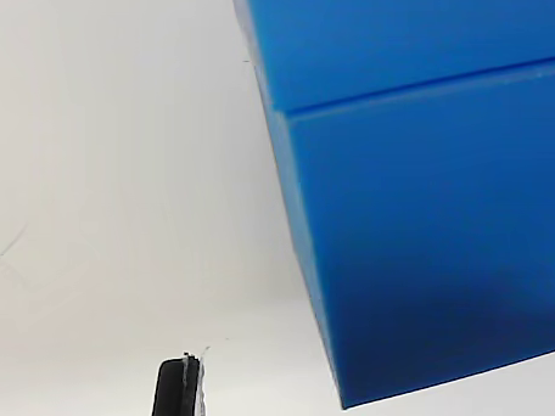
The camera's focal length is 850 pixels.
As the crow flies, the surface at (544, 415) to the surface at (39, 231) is 147 millimeters.
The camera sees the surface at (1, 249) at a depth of 175 millimeters.
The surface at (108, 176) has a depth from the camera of 171 millimeters.
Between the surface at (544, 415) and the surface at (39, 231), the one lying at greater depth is the surface at (544, 415).
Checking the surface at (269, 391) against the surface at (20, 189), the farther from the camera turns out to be the surface at (269, 391).
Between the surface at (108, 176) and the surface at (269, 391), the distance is 69 millimeters.
